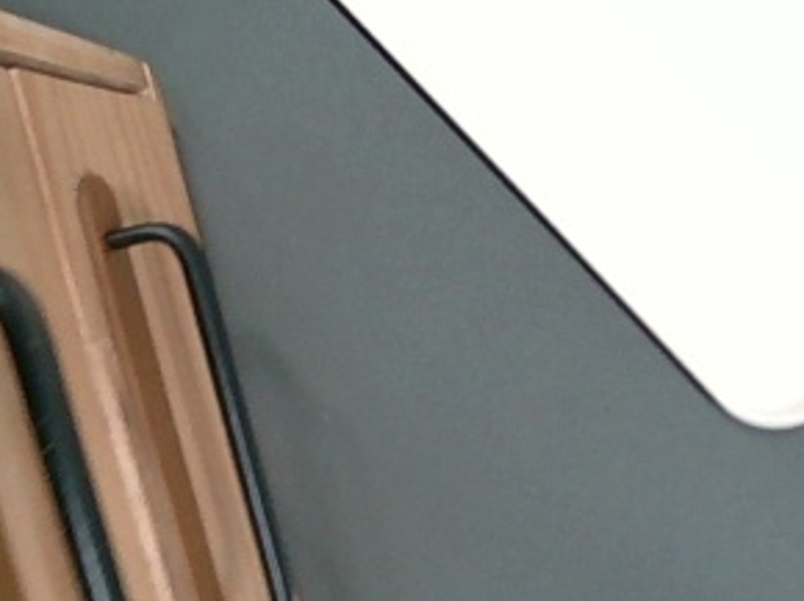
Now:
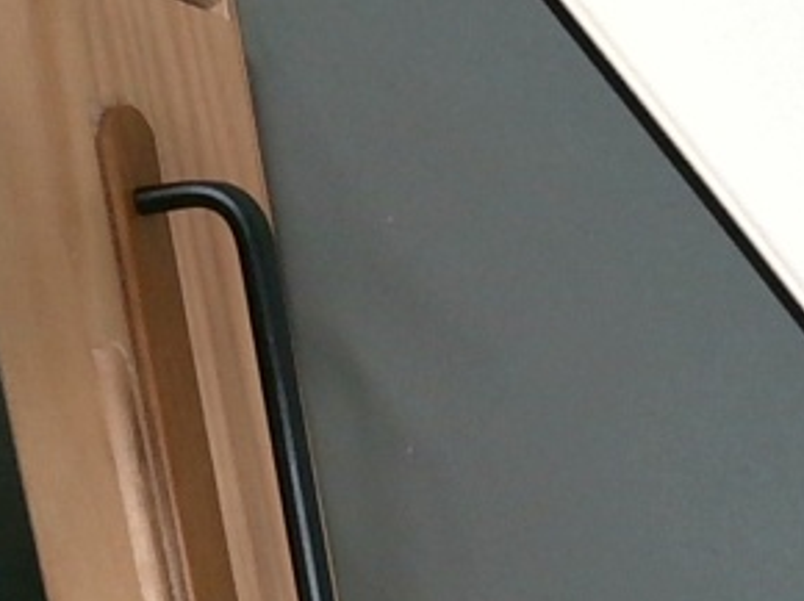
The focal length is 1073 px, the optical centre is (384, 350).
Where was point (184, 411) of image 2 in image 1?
[153, 386]
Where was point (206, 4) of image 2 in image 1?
[138, 90]
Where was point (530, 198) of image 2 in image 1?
[396, 214]
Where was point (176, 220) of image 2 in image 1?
[134, 252]
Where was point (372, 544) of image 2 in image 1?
[303, 493]
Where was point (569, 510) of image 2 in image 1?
[450, 450]
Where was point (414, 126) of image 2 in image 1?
[303, 167]
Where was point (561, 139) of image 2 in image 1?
[415, 169]
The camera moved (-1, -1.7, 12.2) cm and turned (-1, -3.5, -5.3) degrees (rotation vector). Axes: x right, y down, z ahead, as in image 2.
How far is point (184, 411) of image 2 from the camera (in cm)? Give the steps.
Match in image 1: (153, 386)
Lens distortion: small
Corrected for the turn = (153, 386) rotated by (1, 3.5, 5.3) degrees = (219, 349)
Shift in y = 349 − 411 = -62 px
Pixels from centre = 349 − 350 = -1 px
Depth = (focal length × move down − pixels from centre × move ahead) ÷ shift = (1073 × (-1.7) − (-1) × 12.2) ÷ (-62) = (-1824.1 − (-12.2)) ÷ (-62) = -1811.9 ÷ (-62) = 29.2 cm
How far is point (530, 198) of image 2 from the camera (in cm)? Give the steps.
Match in image 1: (396, 214)
Lens distortion: small
Corrected for the turn = (396, 214) rotated by (1, 3.5, 5.3) degrees = (475, 199)
Shift in x = 475 − 530 = -55 px
Pixels from centre = 475 − 384 = 91 px
Depth = (focal length × move right − pixels from centre × move ahead) ÷ shift = (1073 × (-1) − 91 × 12.2) ÷ (-55) = (-1073 − 1110.2) ÷ (-55) = -2183.2 ÷ (-55) = 39.7 cm
